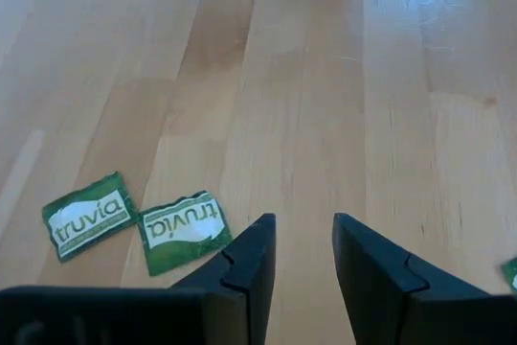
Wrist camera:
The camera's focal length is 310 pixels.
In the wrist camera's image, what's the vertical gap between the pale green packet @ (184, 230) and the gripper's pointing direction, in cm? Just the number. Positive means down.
3.8

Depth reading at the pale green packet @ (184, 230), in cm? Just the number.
18.4

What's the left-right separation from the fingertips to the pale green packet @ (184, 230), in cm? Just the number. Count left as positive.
5.9

